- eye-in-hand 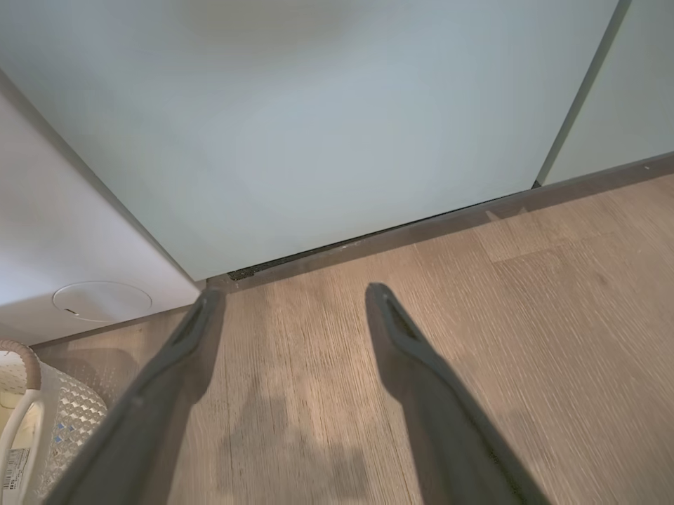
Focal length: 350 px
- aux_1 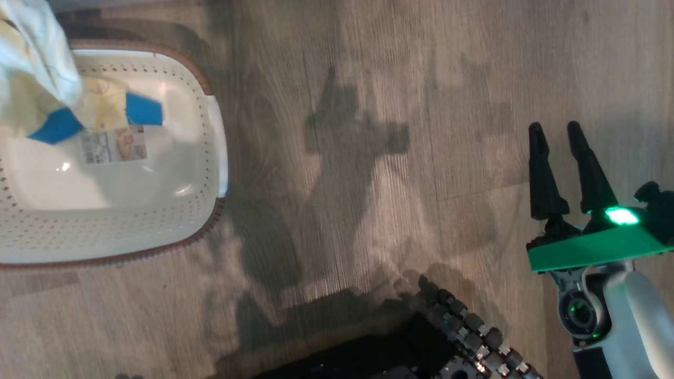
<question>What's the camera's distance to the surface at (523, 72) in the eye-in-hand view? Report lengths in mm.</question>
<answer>About 288 mm</answer>
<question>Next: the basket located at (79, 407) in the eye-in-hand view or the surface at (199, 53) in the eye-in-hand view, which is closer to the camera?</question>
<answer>The surface at (199, 53) in the eye-in-hand view</answer>
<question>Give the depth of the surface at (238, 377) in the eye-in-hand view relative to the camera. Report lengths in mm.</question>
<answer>About 425 mm</answer>
